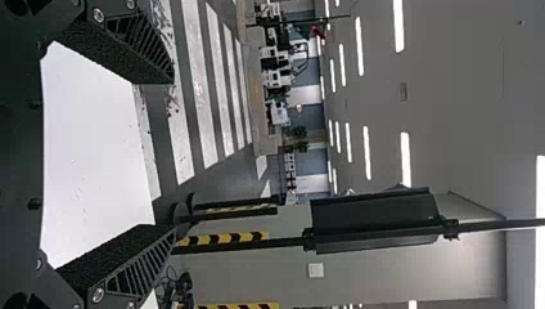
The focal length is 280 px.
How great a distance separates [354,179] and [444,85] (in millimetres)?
5681

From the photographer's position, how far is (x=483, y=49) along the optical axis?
226.4 centimetres

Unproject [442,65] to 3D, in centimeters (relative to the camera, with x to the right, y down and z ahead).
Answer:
(174.4, -92.8, 291.2)

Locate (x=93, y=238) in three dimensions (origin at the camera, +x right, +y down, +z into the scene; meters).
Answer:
(-0.341, 0.159, 0.514)

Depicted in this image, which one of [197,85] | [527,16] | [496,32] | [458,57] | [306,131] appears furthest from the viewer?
[306,131]

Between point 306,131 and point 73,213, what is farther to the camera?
point 306,131

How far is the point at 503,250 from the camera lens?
2.249 m

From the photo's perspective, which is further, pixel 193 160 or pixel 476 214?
pixel 193 160

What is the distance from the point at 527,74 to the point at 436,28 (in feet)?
4.455

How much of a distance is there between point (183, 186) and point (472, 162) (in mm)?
2720

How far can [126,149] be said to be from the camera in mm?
634

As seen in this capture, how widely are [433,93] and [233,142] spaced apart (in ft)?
9.968

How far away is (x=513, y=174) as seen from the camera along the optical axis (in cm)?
208.0

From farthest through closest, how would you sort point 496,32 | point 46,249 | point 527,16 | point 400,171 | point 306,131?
1. point 306,131
2. point 400,171
3. point 496,32
4. point 527,16
5. point 46,249

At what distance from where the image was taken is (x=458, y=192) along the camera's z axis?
2.843 metres

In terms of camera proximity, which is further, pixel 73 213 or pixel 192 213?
pixel 192 213

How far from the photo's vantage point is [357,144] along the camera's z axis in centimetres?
757.0

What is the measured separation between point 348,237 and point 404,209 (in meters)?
0.375

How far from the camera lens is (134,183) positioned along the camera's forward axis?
2.136 feet

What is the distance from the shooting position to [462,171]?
8.985 feet

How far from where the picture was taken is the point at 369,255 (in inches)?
92.94

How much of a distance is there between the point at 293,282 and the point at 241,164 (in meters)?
3.008

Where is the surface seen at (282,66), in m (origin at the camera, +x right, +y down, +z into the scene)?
(0.181, -3.021, 9.699)
